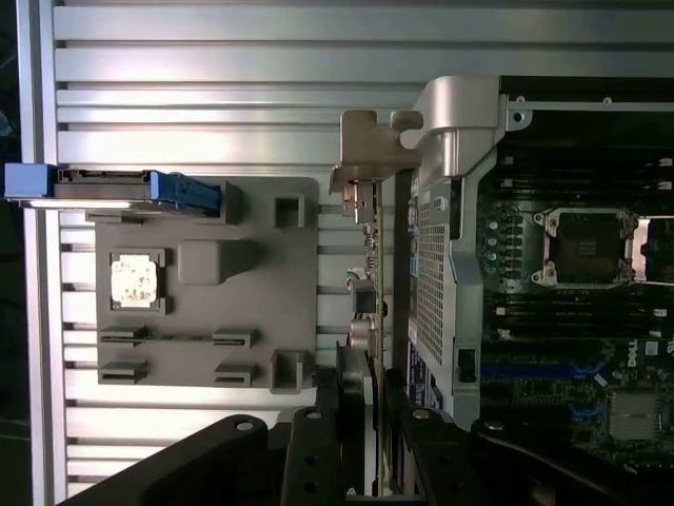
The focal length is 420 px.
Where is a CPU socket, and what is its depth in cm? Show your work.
Position in the image: (586, 241)
Edges: (543, 247), (631, 250)
Size in the image = sqrt((631 - 543)**2 + (250 - 247)**2) = 88 px
Actual size ~ 8.2 cm
Depth = focal length * actual size / size in the image = 420 * 8.2 / 88 = 39.1 cm
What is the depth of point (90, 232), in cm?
41.3
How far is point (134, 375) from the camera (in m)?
0.388
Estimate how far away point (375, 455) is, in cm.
13.2
